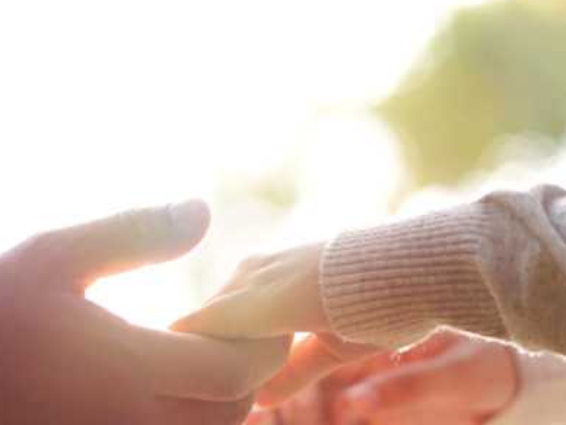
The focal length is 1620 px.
| camera depth of the ribbed sweater cuff located at (409,279) | 0.760 m |
| distance camera to point (34,282) | 0.790 m |
| depth at point (557,234) | 0.721 m |
